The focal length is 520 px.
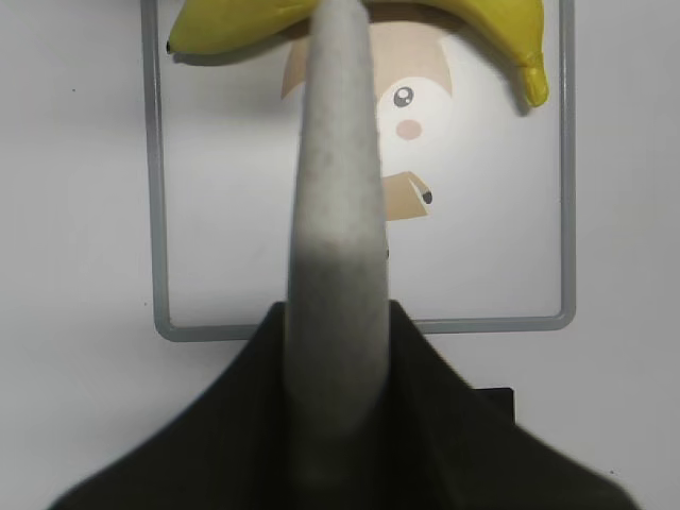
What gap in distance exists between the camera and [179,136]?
0.889ft

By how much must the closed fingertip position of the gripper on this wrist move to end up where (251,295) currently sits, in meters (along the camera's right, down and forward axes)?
(-0.047, 0.006, 0.153)

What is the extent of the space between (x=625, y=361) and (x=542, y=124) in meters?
0.134

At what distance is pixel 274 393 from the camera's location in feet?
0.278

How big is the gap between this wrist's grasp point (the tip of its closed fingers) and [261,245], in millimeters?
159

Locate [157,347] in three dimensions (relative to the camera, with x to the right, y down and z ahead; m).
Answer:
(-0.099, 0.060, 0.281)

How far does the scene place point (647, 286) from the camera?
279mm

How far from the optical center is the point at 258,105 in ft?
0.885

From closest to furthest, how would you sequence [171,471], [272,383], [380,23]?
[171,471] → [272,383] → [380,23]

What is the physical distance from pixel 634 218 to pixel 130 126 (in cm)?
26.9

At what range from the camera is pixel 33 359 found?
28.0 centimetres

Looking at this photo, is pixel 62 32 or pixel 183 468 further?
pixel 62 32

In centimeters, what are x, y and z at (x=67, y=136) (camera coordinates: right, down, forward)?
(-14.3, -5.2, 27.4)

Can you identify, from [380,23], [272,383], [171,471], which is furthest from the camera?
[380,23]

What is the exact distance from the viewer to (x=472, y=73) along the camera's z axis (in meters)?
0.270

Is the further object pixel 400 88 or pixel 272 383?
pixel 400 88

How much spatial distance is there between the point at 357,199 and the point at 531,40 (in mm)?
201

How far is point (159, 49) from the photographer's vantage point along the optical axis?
0.884 feet

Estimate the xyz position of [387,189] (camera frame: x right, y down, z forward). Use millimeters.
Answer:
(24, -24, 273)

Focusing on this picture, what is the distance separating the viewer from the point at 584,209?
0.276 meters

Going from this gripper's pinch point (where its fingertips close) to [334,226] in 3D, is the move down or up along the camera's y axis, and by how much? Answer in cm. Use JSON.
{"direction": "up", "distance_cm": 2.7}

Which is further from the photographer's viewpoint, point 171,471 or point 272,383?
point 272,383

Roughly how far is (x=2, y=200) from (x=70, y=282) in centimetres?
5.5

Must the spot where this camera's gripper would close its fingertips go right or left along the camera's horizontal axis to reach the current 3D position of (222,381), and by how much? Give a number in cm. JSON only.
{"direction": "left", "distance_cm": 1.8}

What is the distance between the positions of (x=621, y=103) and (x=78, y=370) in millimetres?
319

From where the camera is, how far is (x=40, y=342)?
0.280 metres

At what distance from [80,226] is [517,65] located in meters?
0.237
